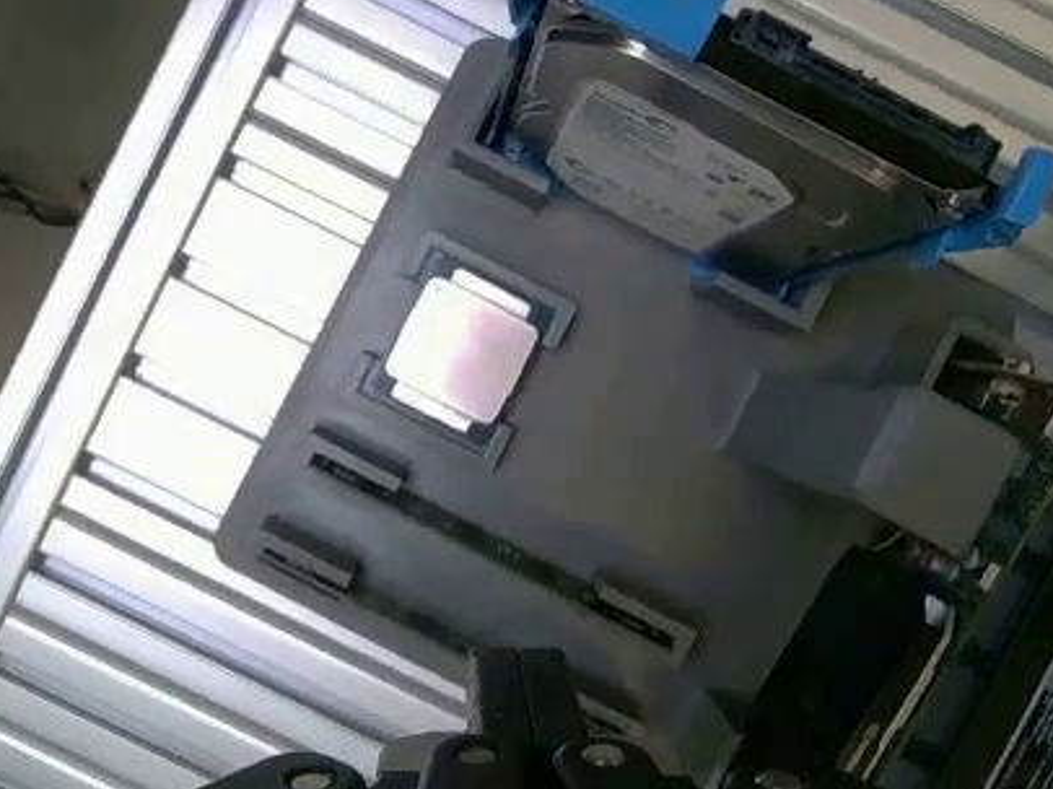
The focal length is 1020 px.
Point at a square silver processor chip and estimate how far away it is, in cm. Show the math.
Position in the image: (468, 338)
Opposite edges: (430, 414), (494, 286)
Span in the image = sqrt((494 - 430)^2 + (414 - 286)^2) = 143 px
True span: about 4.8 cm
Depth = focal length * true span / span in the image = 1020 * 4.8 / 143 = 34.2 cm
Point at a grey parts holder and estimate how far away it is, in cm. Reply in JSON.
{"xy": [530, 484], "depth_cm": 35.7}
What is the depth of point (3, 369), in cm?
125.3
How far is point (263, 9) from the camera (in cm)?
36.4
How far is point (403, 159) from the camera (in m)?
0.362
